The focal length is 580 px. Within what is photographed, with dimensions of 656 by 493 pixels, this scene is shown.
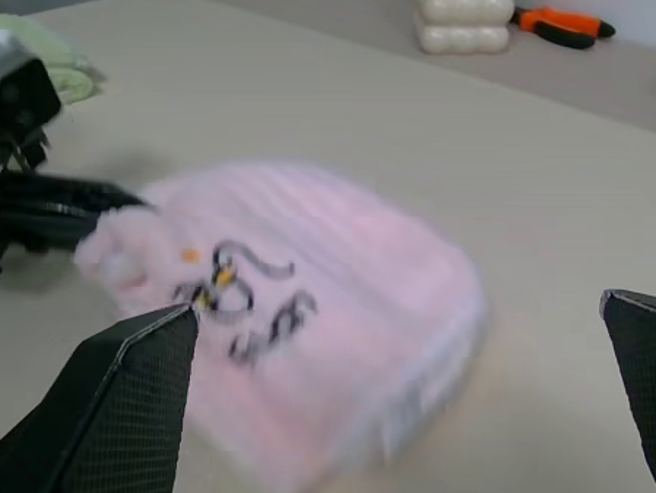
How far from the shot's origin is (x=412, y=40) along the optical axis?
59.9 centimetres

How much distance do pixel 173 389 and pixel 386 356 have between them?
13.5cm

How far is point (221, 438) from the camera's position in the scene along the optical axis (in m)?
0.205

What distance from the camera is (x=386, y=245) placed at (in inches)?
10.25

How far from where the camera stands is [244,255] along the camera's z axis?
0.233 metres

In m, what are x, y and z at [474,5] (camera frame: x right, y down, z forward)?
(0.137, -0.224, 0.548)

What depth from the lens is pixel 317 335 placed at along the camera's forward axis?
217mm

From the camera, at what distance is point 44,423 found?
0.063 metres

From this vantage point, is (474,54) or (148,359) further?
(474,54)

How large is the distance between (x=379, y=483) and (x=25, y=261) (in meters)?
0.213

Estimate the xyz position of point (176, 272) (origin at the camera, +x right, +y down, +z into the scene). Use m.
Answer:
(-0.058, 0.010, 0.224)

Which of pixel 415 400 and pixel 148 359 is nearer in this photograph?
pixel 148 359

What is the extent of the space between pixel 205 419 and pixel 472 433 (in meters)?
0.097

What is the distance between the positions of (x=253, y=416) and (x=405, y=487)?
0.058m

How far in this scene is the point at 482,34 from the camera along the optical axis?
22.14 inches

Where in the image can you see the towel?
(325, 303)

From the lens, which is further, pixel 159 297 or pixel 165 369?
pixel 159 297

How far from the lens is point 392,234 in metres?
0.265
